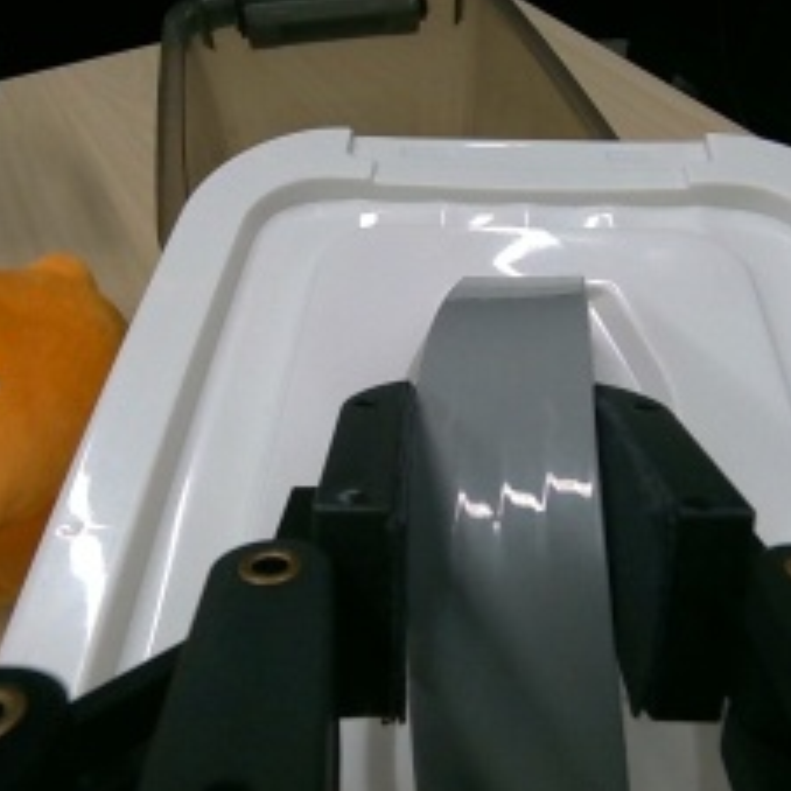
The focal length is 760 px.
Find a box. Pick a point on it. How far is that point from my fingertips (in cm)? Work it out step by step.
Where the fingertips would meet: at (483, 447), depth: about 11.2 cm
Box: at (379, 54), depth: about 41.1 cm
Forward = object depth - fingertip depth = 41.1 - 11.2 = 29.9 cm
Right of the fingertips: about -3.2 cm
Down from the fingertips: about -19.1 cm
Straight-line distance = sqrt(forward^2 + right^2 + down^2) = sqrt(29.9^2 + (-3.2)^2 + (-19.1)^2) = 35.6 cm
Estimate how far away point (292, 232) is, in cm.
18.4
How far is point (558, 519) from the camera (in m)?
0.083
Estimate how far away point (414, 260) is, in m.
0.174
